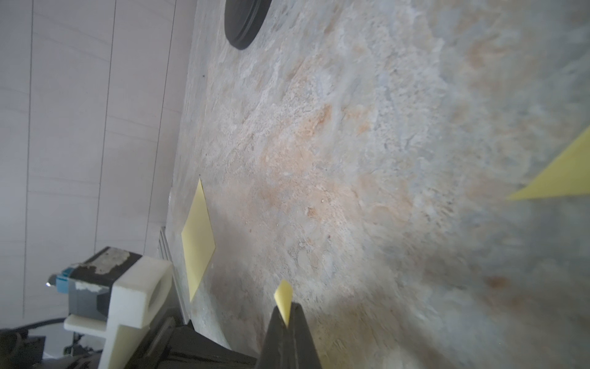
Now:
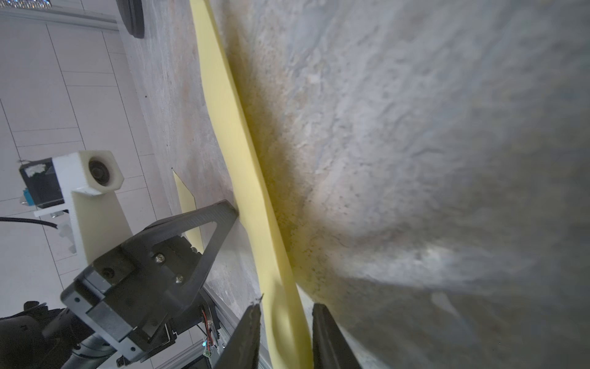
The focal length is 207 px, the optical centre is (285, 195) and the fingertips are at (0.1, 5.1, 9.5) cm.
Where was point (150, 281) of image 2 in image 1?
out of view
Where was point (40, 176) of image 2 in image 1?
[90, 293]
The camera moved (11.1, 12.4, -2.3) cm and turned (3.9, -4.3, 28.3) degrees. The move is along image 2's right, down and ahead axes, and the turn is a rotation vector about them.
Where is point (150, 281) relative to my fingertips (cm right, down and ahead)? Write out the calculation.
In image 1: out of view, so can't triangulate
Estimated depth ~ 16.7 cm
Right of the camera ~ -10.9 cm
Down from the camera ~ 6.4 cm
Offset = (right, down, depth) - fingertips = (-10.9, 6.4, 16.7) - (0.1, 5.1, 9.5) = (-11.0, 1.3, 7.2) cm
Between the fingers? no
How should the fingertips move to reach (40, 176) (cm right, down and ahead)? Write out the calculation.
In image 1: (90, 293)
Lens distortion: small
With the camera's turn undone = (90, 293) rotated by (-3.9, 4.3, -28.3) degrees = (179, 382)
Parallax in y = 382 - 176 = 206 px
Pixels from centre = 382 - 195 = 187 px
Depth = (focal length * move down - pixels from centre * move ahead) / parallax = (207 * 12.4 - 187 * (-2.3)) / 206 = (2566.8 - (-430.1)) / 206 = 2996.9 / 206 = 14.5 cm
Right of the camera = (x - centre x) * depth / focal length = (40 - 285) * 14.5 / 207 = -17.2 cm
Down from the camera = (y - centre y) * depth / focal length = (176 - 195) * 14.5 / 207 = -1.3 cm
Offset = (right, down, depth) - fingertips = (-17.2, -1.3, 14.5) - (0.1, 5.1, 9.5) = (-17.3, -6.4, 5.0) cm
Between the fingers? no
